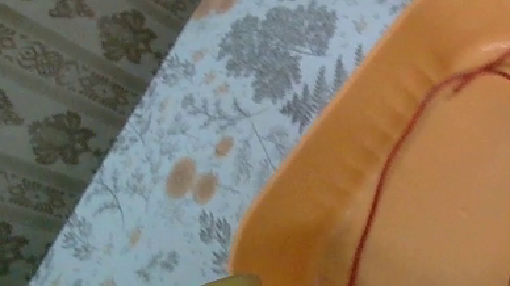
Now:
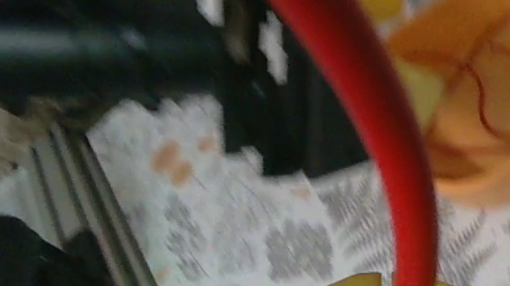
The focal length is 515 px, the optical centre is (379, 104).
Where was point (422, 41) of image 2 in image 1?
[303, 195]
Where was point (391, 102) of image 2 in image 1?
moved
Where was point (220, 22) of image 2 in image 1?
out of view
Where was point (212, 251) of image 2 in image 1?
out of view
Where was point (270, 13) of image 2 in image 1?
out of view
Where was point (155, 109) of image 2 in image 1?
out of view
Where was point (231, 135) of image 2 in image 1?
moved
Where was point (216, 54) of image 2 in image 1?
out of view
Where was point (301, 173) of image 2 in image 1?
out of view
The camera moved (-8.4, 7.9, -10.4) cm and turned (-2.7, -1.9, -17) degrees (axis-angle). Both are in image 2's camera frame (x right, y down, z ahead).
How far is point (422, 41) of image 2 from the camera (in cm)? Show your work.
In image 1: (303, 195)
Lens distortion: small
Corrected for the turn = (303, 195) rotated by (2.7, 1.9, 17) degrees = (301, 147)
Disparity in x = 301 - 422 = -121 px
Pixels from centre = 301 - 379 = -78 px
Depth = (focal length × move right - pixels from centre × move ahead) / disparity = (515 × (-8.4) - (-78) × (-10.4)) / (-121) = (-4326 - 811.2) / (-121) = -5137.2 / (-121) = 42.5 cm
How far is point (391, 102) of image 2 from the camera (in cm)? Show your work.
In image 1: it moved, so can't triangulate
Estimated depth ≈ 4.0 cm
